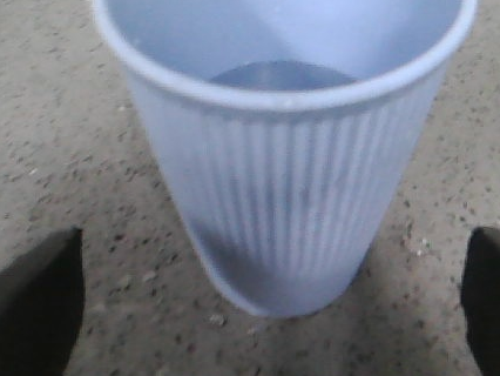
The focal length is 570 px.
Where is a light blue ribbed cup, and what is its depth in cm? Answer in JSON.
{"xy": [283, 27], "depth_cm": 16.5}
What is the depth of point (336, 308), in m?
0.18
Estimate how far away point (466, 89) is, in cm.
25.9
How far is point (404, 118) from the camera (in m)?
0.11
